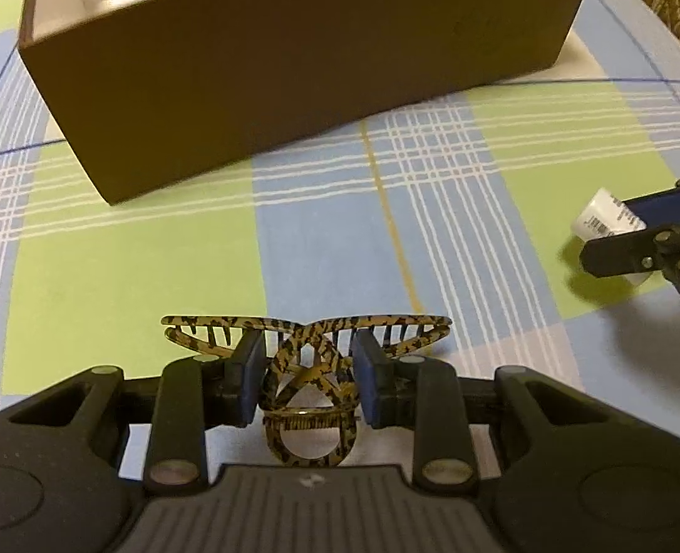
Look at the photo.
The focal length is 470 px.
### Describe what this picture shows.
A black gripper holds a tortoiseshell-patterned hair clip above a plaid cloth, with a brown box at the top and another dark gripper holding a small white item at the right.

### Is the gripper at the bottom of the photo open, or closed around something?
Closed around something

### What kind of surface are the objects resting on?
They are on a surface covered with a blue, green and white plaid cloth.

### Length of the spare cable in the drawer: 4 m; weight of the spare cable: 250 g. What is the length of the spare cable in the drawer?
4 m

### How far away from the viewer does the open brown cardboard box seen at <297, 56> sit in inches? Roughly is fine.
8

